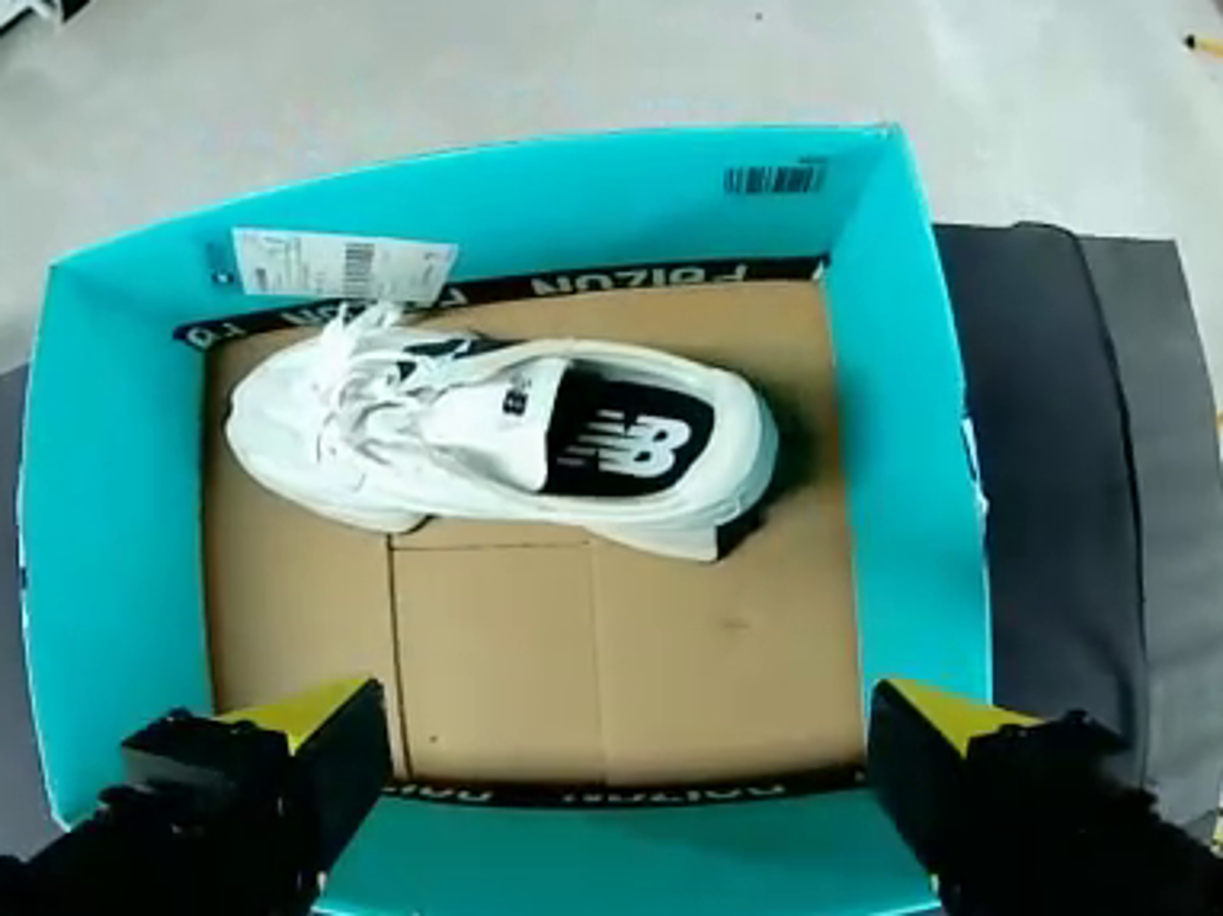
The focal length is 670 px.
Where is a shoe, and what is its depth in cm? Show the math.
Position in the image: (385, 424)
Edge pixels: (488, 516), (516, 343)
Span in the image = √((516 - 488)² + (516 - 343)²) = 175 px
Real span ≈ 7.2 cm
Depth = focal length × real span / span in the image = 670 × 7.2 / 175 = 27.6 cm
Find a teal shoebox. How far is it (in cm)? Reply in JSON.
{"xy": [670, 206], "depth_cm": 27.4}
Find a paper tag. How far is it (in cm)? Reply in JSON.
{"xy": [308, 264], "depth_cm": 29.4}
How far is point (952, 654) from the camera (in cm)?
21.0
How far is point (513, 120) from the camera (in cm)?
128.9
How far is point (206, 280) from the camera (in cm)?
29.2
